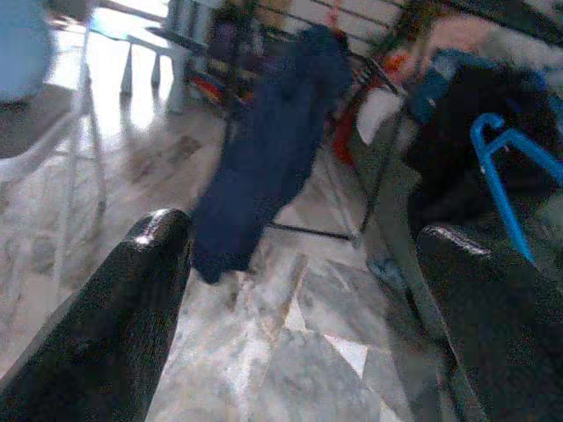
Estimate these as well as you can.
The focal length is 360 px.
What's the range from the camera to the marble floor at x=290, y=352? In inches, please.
36.3 inches
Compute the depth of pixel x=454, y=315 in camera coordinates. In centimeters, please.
8.4 centimeters
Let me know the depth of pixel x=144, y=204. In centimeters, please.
114.7 centimeters
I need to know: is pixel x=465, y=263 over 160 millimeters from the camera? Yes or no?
No
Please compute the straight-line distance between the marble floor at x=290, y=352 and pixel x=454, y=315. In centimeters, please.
90.6 centimeters
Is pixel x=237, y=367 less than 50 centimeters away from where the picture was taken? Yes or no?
No
